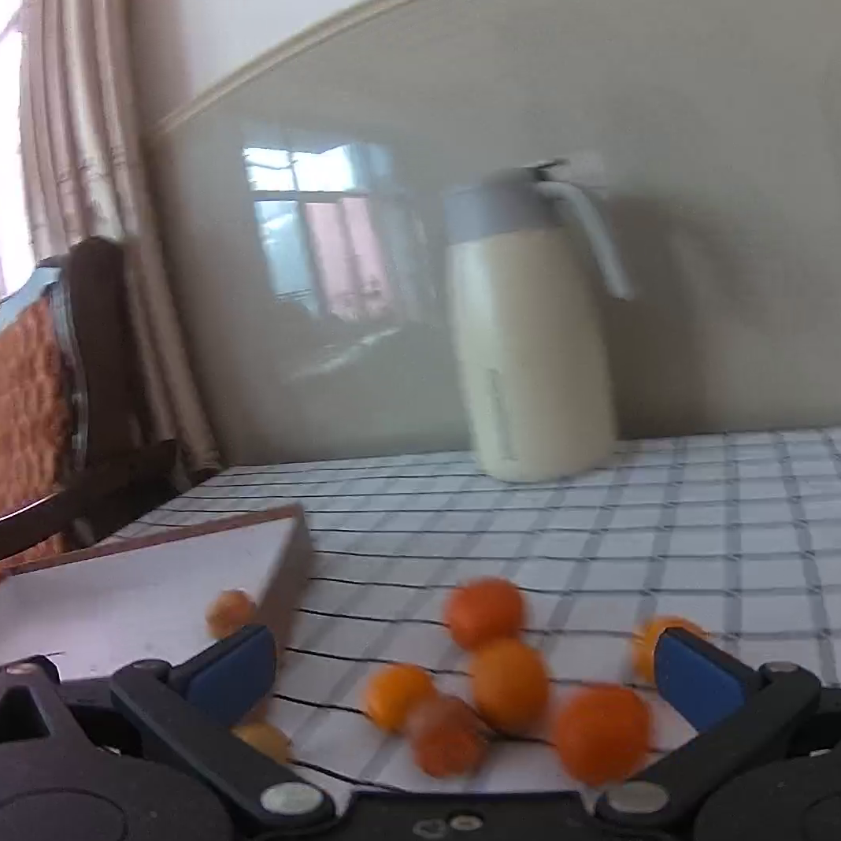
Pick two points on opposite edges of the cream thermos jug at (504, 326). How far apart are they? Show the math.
Actual size ≈ 12.4 cm
Opposite edges: (453, 332), (597, 318)
Size in pixels = √((597 − 453)² + (332 − 318)²) = 145 px
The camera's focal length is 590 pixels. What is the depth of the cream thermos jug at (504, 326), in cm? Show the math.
Distance = focal length × actual size ÷ size in pixels = 590 × 12.4 ÷ 145 = 50.5 cm
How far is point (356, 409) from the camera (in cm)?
72.4
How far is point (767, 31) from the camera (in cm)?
37.8
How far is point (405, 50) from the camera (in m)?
0.525
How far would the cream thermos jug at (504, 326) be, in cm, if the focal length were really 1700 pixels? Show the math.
Distance = focal length × actual size ÷ size in pixels = 1700 × 12.4 ÷ 145 = 145.4 cm
